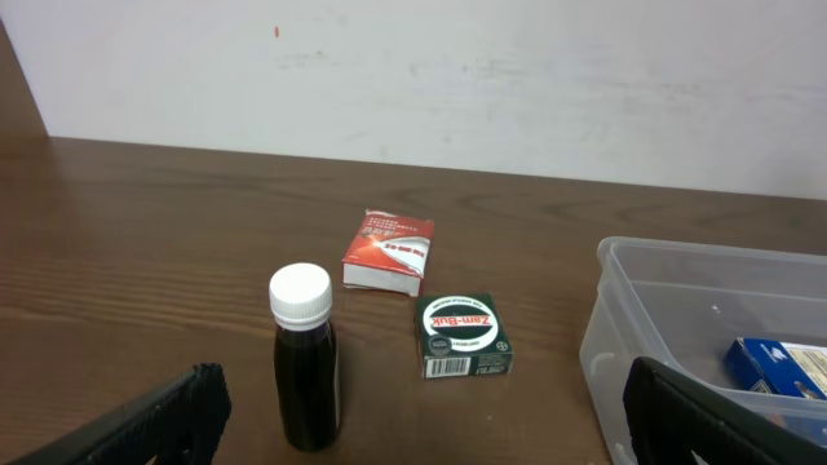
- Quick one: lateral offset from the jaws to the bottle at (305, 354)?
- 2.1 inches to the left, roughly.
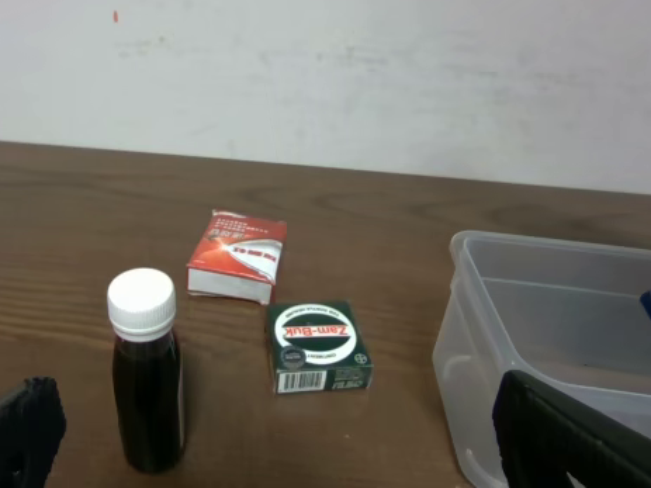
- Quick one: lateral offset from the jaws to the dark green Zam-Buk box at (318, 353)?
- 1.3 inches to the right, roughly.
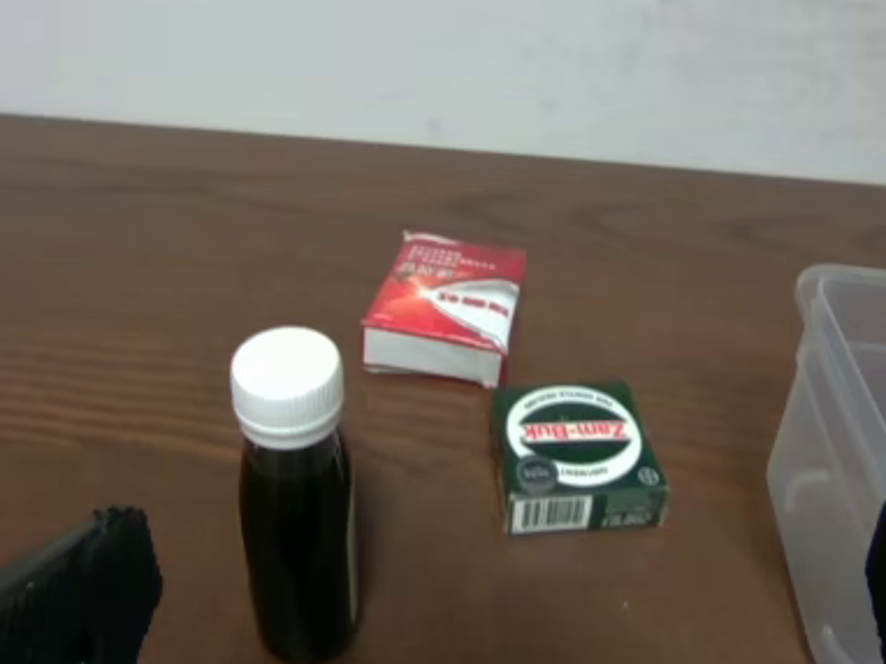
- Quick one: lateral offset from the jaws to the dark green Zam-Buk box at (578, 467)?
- 1.3 inches to the right, roughly.
